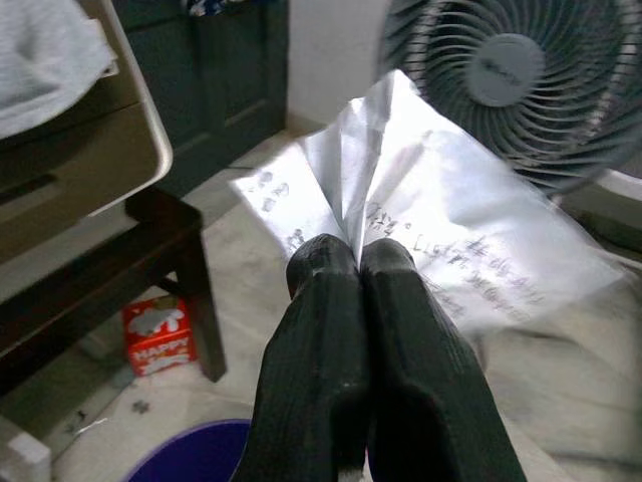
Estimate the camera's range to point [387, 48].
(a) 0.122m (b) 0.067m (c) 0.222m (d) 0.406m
(d)

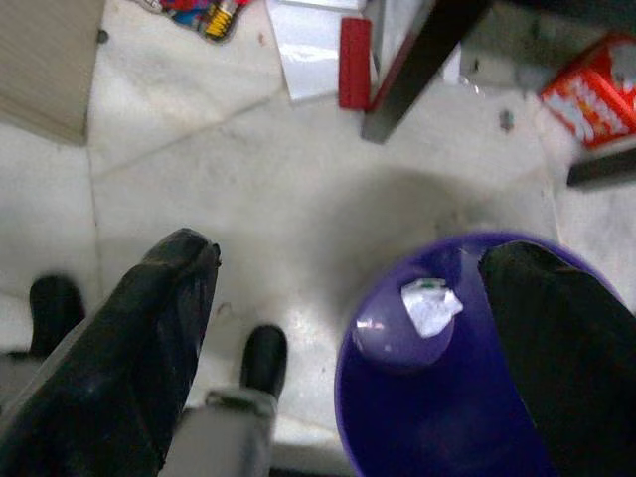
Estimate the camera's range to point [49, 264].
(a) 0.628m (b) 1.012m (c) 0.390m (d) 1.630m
(a)

